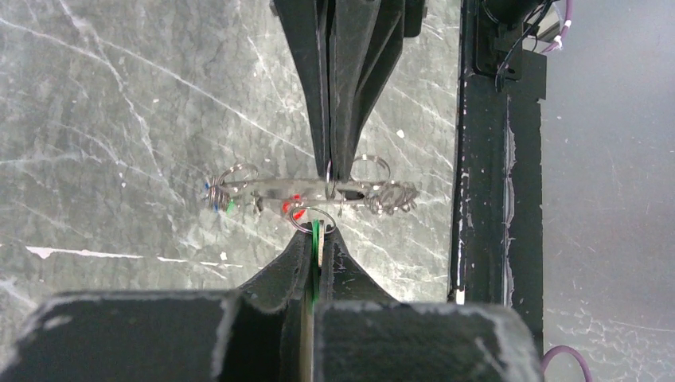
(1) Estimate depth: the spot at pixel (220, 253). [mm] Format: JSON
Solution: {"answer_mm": 353}
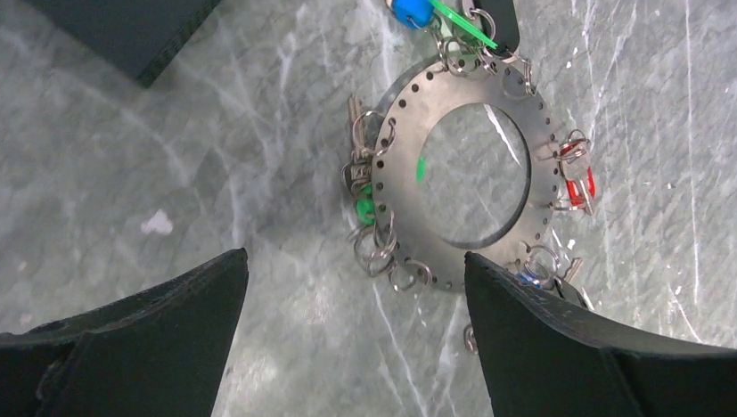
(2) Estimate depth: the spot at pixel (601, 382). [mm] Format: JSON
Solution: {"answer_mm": 60}
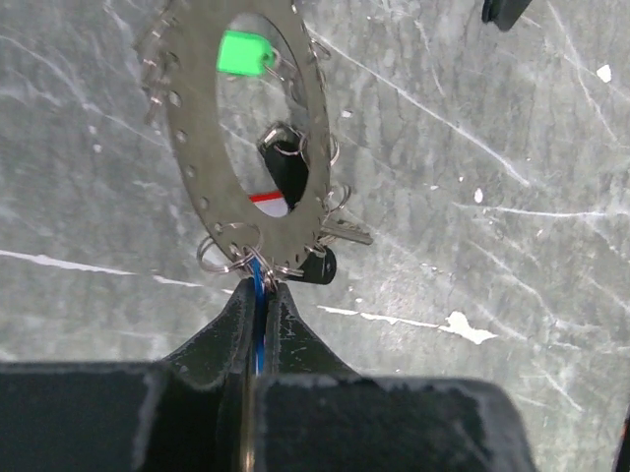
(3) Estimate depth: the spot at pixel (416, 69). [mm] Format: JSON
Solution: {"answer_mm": 255}
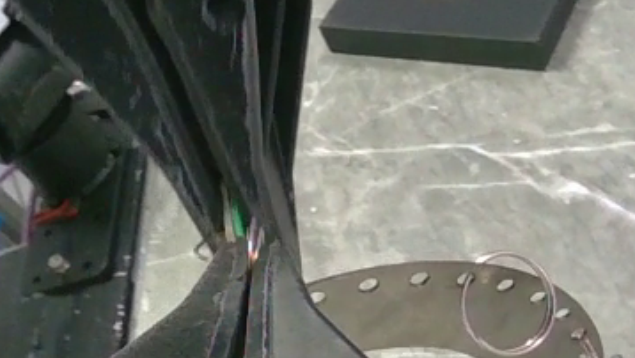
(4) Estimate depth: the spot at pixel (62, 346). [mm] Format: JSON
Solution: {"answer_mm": 478}
